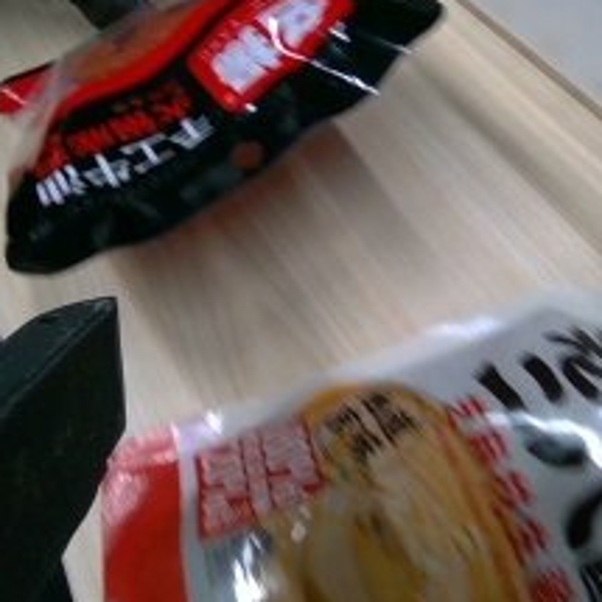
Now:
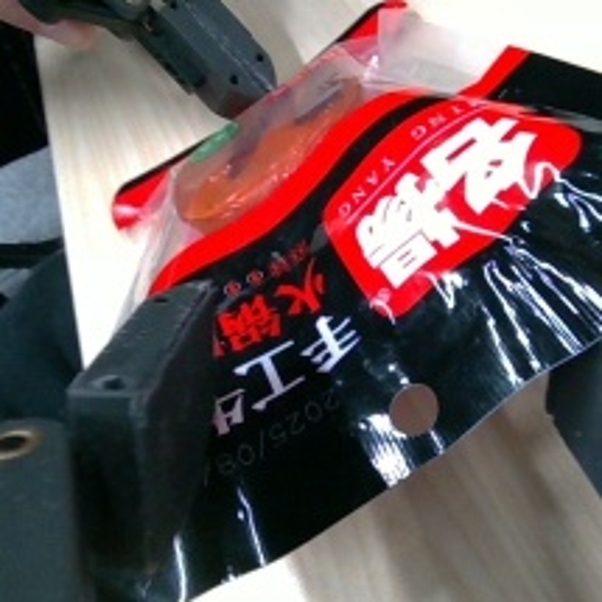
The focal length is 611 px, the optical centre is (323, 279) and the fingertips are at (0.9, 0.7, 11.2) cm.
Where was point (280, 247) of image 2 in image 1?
[155, 84]
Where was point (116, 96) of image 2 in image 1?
out of view
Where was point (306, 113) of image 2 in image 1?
[173, 8]
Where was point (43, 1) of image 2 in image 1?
out of view
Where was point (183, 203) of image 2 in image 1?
[76, 74]
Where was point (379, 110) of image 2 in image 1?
out of view
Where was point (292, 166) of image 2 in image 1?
[164, 36]
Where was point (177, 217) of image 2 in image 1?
[68, 82]
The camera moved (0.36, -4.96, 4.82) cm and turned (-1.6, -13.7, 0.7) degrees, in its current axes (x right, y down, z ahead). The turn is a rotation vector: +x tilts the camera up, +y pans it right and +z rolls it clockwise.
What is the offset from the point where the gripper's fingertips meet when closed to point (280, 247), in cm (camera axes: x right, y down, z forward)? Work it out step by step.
Match in image 1: (155, 84)
Lens distortion: small
With the camera's turn undone = (155, 84) rotated by (1.6, 13.7, -0.7) degrees = (302, 74)
Disparity in y = 74 − 247 = -173 px
Pixels from centre = 74 − 279 = -205 px
Depth = (focal length × move down − pixels from centre × move ahead) ÷ disparity = (611 × (-4.96) − (-205) × 4.82) ÷ (-173) = (-3030.56 − (-988.1)) ÷ (-173) = -2042.46 ÷ (-173) = 11.8 cm
Right of the camera = (x − centre x) × depth ÷ focal length = (280 − 323) × 11.8 ÷ 611 = -0.8 cm
Down from the camera = (y − centre y) × depth ÷ focal length = (247 − 279) × 11.8 ÷ 611 = -0.6 cm
Offset = (right, down, depth) − fingertips = (-0.8, -0.6, 11.8) − (0.9, 0.7, 11.2) = (-1.7, -1.3, 0.6) cm
Between the fingers? maybe
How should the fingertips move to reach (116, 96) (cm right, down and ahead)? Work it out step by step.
Match in image 1: out of view, so can't triangulate
Depth ≈ 25.0 cm
Right of the camera = (x − centre x) × depth ÷ focal length = (116 − 323) × 25.0 ÷ 611 = -8.5 cm
Down from the camera = (y − centre y) × depth ÷ focal length = (96 − 279) × 25.0 ÷ 611 = -7.5 cm
Offset = (right, down, depth) − fingertips = (-8.5, -7.5, 25.0) − (0.9, 0.7, 11.2) = (-9.4, -8.2, 13.8) cm
Between the fingers? no
